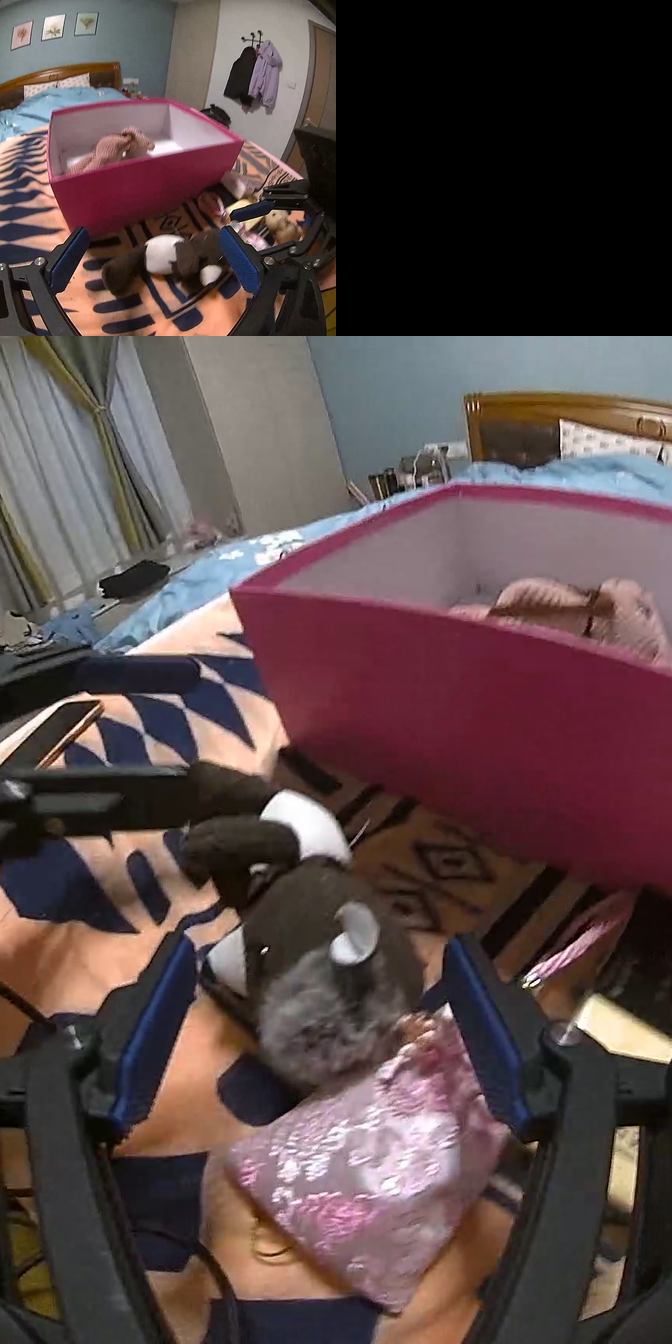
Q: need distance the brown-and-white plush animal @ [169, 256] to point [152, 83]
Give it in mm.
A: 2584
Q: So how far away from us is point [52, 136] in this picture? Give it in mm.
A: 204
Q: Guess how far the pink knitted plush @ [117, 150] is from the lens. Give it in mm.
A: 255
